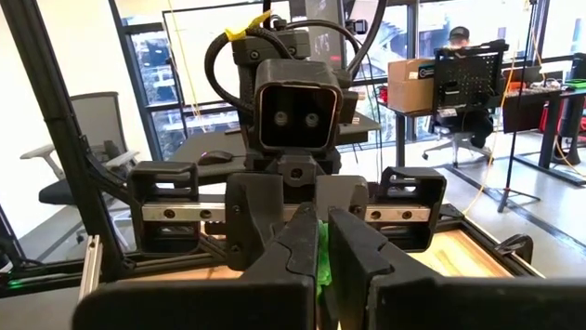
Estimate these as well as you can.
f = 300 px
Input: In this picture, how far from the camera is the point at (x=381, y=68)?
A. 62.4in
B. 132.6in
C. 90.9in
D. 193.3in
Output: B.
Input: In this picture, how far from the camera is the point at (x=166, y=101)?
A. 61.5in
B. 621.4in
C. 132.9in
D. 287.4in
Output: C.
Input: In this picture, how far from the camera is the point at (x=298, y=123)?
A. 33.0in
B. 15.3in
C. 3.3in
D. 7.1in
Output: D.
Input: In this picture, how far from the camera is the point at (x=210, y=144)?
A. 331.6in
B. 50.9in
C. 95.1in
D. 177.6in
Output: B.
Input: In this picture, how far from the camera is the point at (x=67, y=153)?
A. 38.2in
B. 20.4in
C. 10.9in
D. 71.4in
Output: B.
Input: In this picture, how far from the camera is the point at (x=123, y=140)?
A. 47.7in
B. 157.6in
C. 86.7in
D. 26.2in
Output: C.
